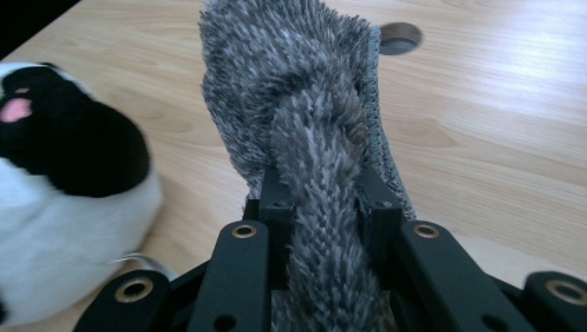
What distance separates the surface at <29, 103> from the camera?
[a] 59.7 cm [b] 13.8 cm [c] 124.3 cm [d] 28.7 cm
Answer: [b] 13.8 cm
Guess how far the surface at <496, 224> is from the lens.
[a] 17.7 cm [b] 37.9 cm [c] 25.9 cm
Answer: [a] 17.7 cm
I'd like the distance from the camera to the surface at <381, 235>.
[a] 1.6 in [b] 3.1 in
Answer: [b] 3.1 in
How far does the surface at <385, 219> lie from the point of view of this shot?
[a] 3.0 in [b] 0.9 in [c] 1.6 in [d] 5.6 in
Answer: [a] 3.0 in
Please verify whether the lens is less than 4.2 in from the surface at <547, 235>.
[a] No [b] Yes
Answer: [a] No
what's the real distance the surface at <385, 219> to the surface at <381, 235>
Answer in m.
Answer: 0.005 m
